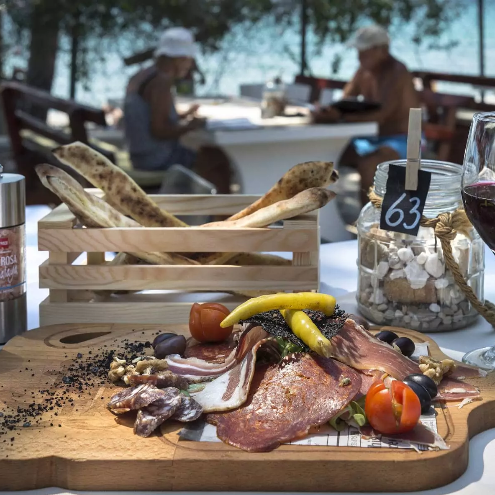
Measured from the camera, the wooden crate at (178, 278) is 1.103 m away.
The true length of the wooden crate at (178, 278), not its pixel size, is 0.246 m.
The charcuterie meat platter at (243, 445) appears at a camera distance of 0.840 m.
